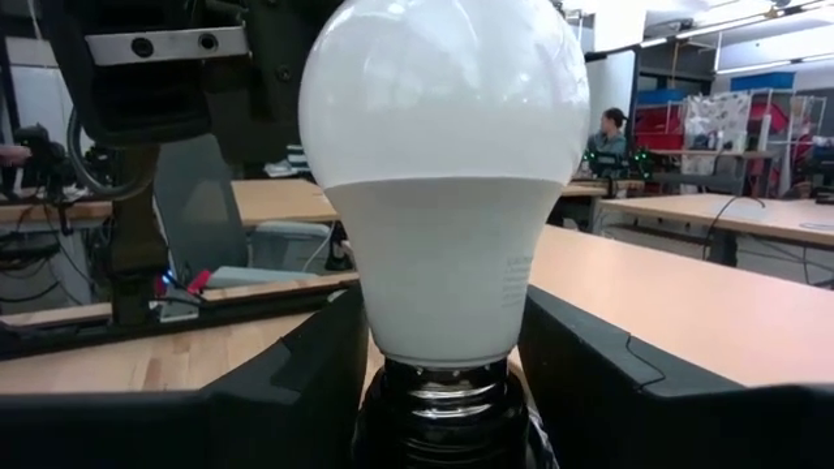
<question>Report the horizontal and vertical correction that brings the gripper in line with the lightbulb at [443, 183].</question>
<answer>Left: 5 millimeters; up: 38 millimeters.</answer>
